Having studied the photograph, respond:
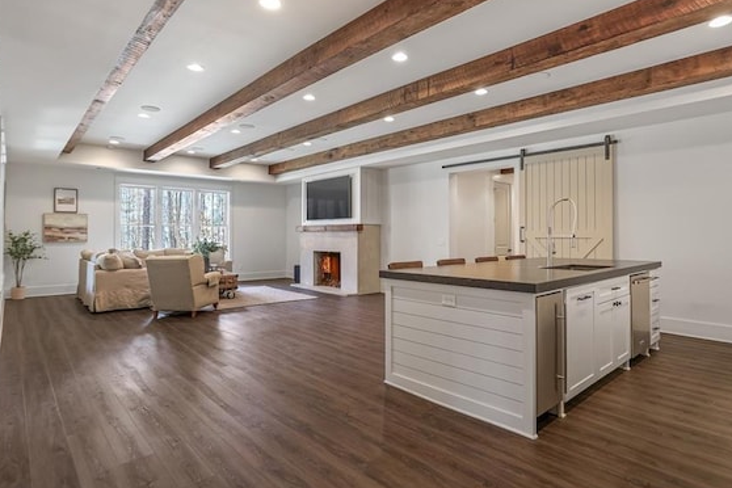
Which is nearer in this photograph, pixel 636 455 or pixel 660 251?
pixel 636 455

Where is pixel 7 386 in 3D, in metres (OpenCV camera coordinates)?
(-2.90, 1.15, 3.34)

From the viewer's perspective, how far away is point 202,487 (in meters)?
2.01

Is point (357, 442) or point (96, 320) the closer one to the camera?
point (357, 442)

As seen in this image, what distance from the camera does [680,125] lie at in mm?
4961

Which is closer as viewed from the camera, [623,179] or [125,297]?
[623,179]

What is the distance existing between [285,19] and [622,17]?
2.47 m

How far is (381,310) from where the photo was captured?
6701 mm

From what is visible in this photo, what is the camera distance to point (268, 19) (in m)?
3.05

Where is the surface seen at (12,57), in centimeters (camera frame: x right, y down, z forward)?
(-303, -160, 347)

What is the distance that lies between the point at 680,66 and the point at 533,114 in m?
1.45

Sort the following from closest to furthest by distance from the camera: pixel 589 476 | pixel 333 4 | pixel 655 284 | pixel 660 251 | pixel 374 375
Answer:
pixel 589 476
pixel 333 4
pixel 374 375
pixel 655 284
pixel 660 251

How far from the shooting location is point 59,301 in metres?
7.69

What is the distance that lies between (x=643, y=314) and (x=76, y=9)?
5356 millimetres

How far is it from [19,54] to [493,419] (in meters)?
4.72

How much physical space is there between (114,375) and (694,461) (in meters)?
4.21

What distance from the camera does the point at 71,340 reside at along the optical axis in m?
4.82

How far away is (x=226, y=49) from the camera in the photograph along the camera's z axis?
3.57 metres

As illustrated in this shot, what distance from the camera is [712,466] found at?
86.2 inches

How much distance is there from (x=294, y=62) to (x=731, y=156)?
498 cm

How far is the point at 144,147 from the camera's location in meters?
8.14

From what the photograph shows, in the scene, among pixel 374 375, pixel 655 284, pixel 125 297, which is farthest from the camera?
pixel 125 297

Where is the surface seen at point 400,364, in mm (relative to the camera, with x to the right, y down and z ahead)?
(277, 952, 3259)
